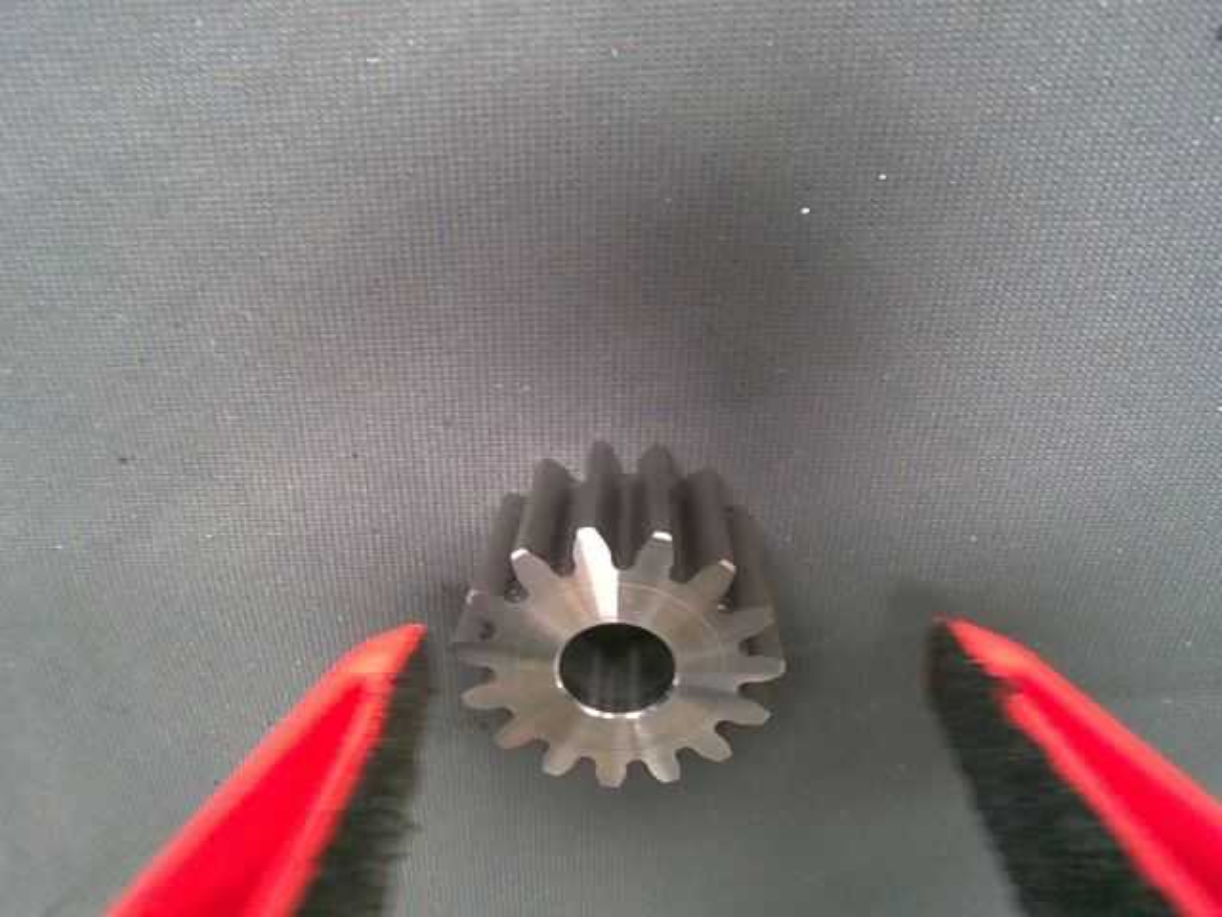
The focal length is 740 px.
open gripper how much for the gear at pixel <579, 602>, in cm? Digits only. 3.9
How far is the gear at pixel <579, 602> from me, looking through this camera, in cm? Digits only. 8.8
